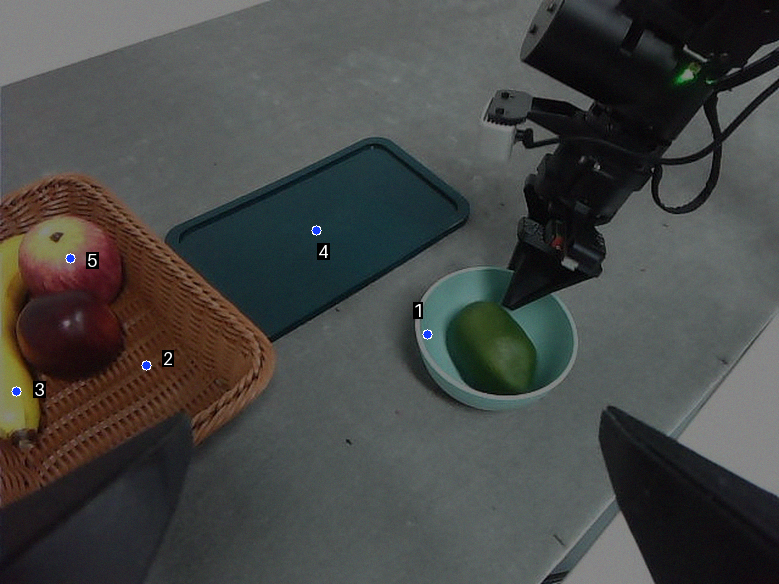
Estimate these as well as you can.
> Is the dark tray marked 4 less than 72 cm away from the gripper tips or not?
yes
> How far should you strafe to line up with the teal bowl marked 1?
Just about 2.2 cm right.
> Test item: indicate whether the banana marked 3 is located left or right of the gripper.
From what I can see, left.
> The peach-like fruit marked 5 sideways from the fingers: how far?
From here, 24.3 cm left.
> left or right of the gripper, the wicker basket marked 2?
Left, as far as I can tell.
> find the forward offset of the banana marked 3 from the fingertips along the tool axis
22.2 cm or so.
